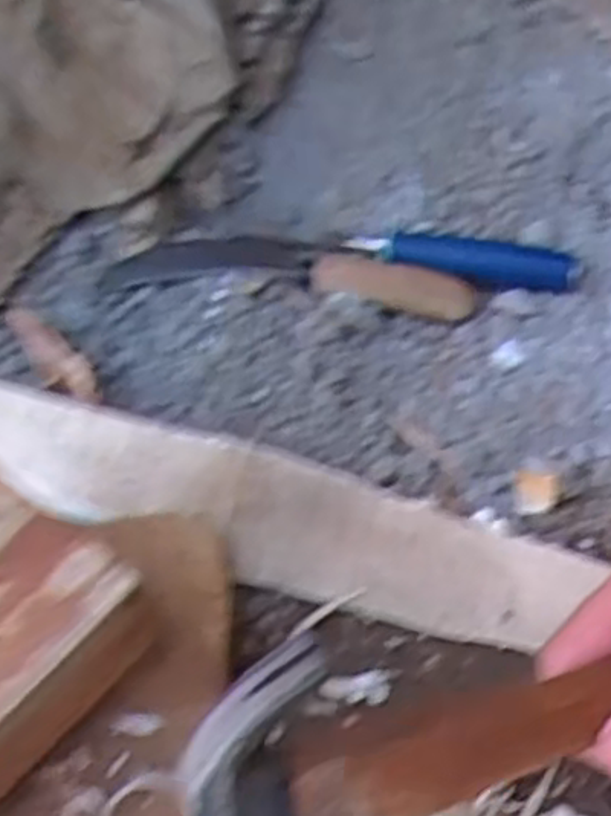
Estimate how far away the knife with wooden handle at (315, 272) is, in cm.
58.1
